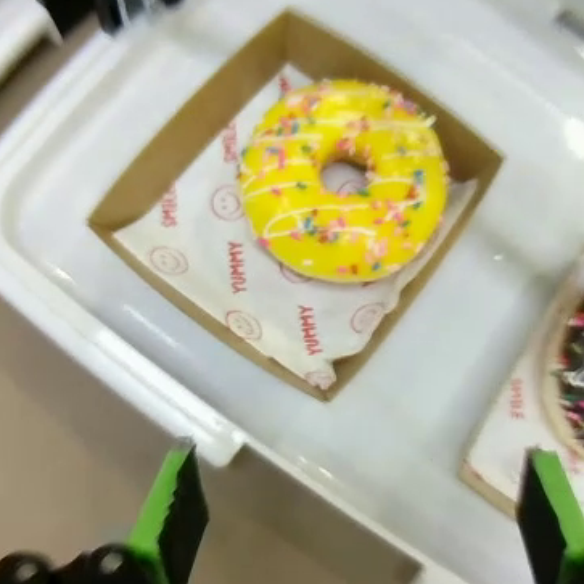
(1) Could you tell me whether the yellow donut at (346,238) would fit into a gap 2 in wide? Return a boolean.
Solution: False
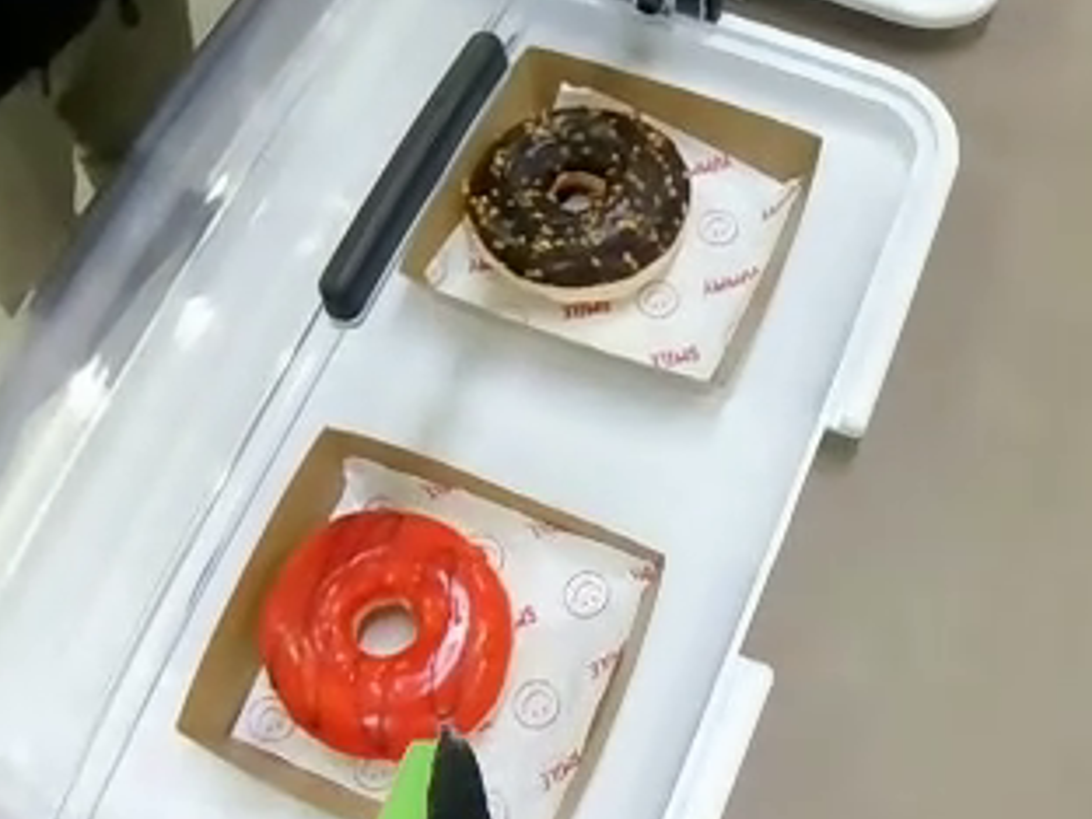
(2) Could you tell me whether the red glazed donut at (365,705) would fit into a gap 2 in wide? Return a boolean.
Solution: False
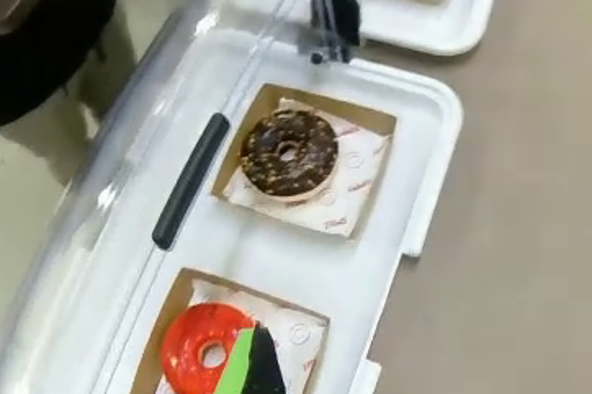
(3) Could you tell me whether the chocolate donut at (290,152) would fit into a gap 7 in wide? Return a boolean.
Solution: True
